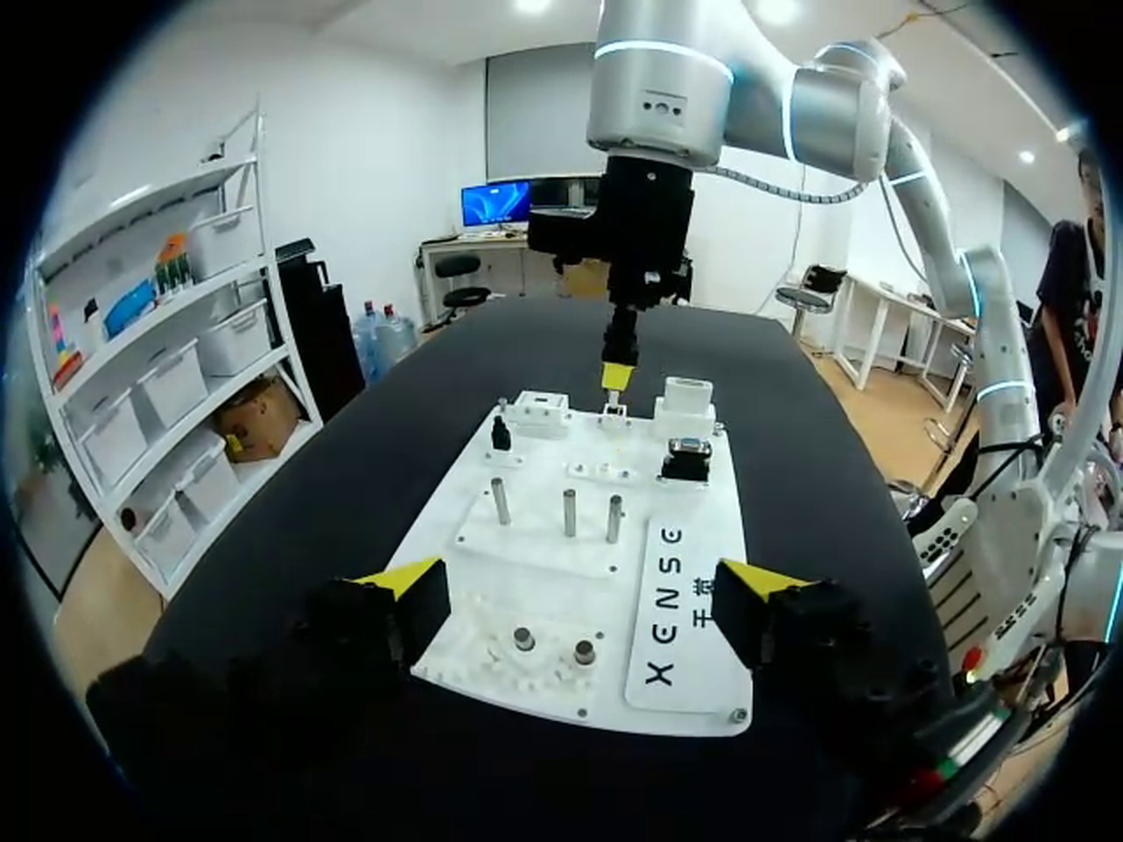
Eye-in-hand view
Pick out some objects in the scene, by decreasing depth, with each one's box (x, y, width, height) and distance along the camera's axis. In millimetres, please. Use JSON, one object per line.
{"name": "computer monitor", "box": [461, 181, 69, 47], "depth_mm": 2606}
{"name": "white desk", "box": [419, 232, 109, 93], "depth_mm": 2583}
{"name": "black office chair", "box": [423, 254, 68, 79], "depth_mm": 2058}
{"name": "black office chair", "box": [776, 265, 70, 77], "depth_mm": 1841}
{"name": "white desk", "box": [832, 275, 144, 137], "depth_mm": 1686}
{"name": "white assembly board", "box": [390, 393, 363, 344], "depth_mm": 228}

